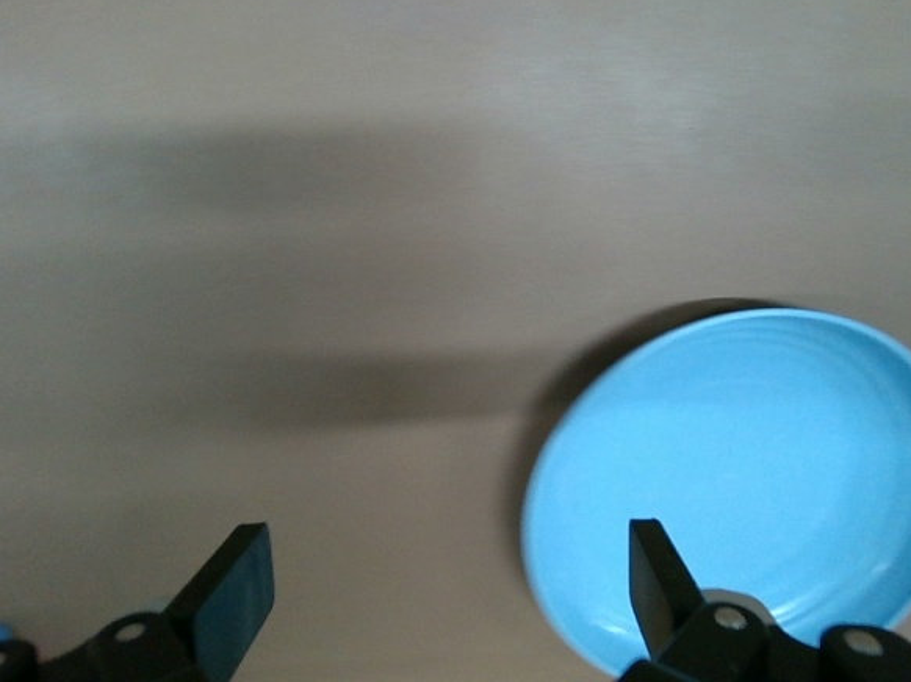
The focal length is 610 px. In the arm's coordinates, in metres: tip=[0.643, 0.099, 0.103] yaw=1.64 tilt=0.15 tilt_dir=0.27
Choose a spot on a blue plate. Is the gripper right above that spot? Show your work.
Blue plate: pixel (792, 443)
Spot straight below the gripper: (457, 382)
Offset right in the image ~ 0.154 m
Offset up in the image ~ -0.035 m
Image right, in the arm's axes = (cos(yaw), sin(yaw)) = (cos(1.64), sin(1.64)) = (-0.069, 0.998)
Image up, in the arm's axes = (-sin(yaw), cos(yaw)) = (-0.998, -0.069)
Move = offset right * image right + offset up * image up = 0.154 * (-0.069, 0.998) + (-0.035) * (-0.998, -0.069) = (0.024, 0.156) m
New position = tip + move = (0.643, 0.099) + (0.024, 0.156) = (0.667, 0.255) m
Distance to move = sqrt(0.024**2 + 0.156**2) = 0.158 m
Lined up (within 0.02 m)? 0.158 >= 0.02, so no
